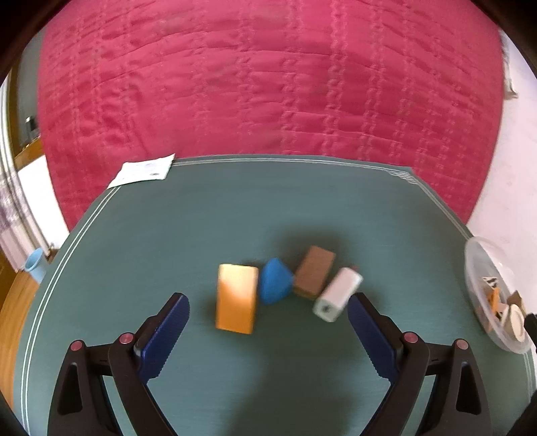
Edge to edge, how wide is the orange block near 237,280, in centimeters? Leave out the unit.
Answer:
3.3
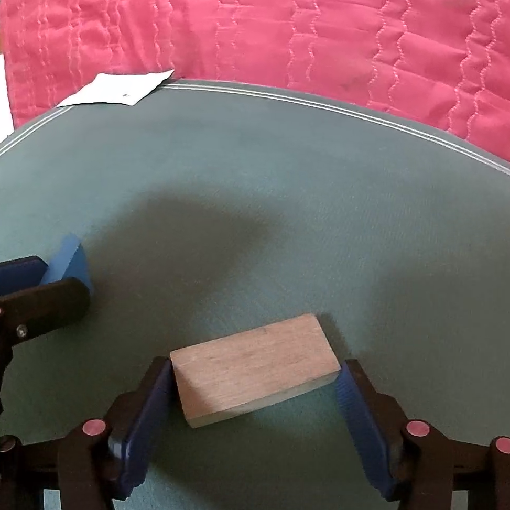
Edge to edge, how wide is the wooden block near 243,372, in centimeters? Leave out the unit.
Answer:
2.9
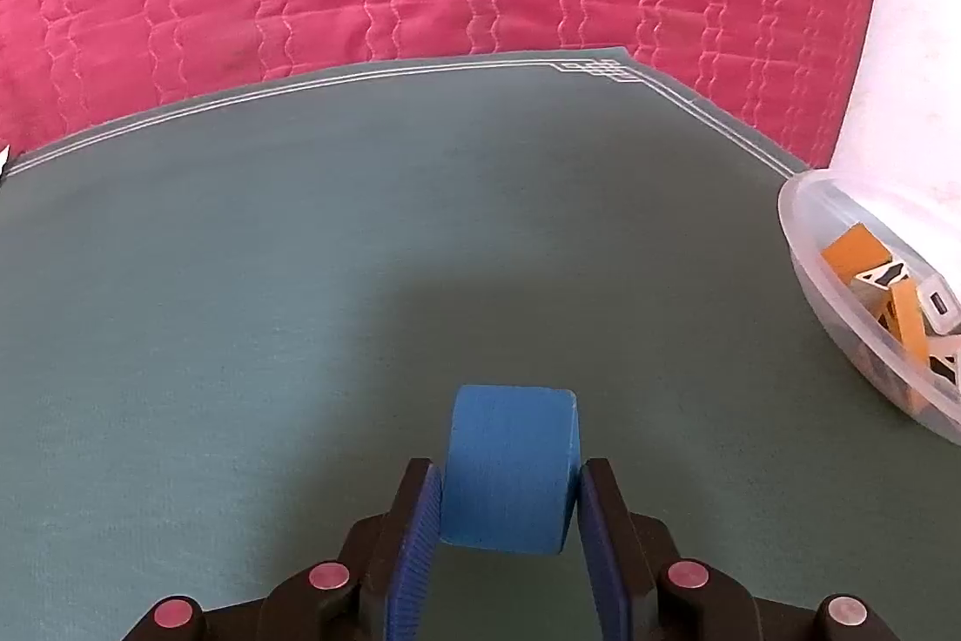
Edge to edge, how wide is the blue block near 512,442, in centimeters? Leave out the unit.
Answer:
3.0
